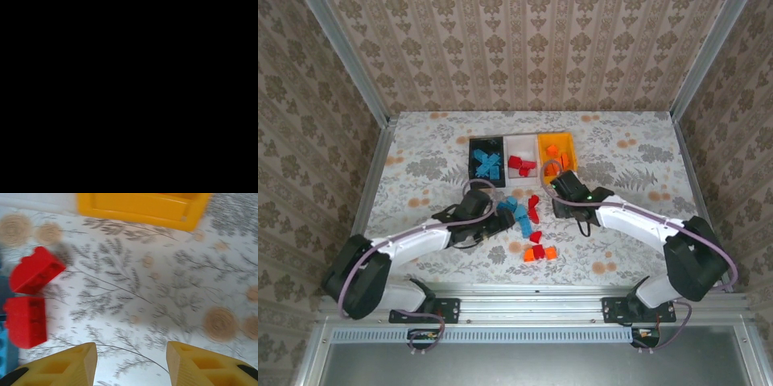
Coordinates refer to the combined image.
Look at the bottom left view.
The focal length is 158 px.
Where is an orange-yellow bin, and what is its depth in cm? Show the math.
Pixel: (141, 209)
Edges: (79, 212), (203, 212)
Apparent size = 203 − 79 = 124 px
Physical size ≈ 12.0 cm
Depth = focal length × physical size ÷ apparent size = 158 × 12.0 ÷ 124 = 15.3 cm
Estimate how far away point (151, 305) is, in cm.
17.6
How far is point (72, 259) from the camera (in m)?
0.180
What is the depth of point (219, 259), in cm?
18.4
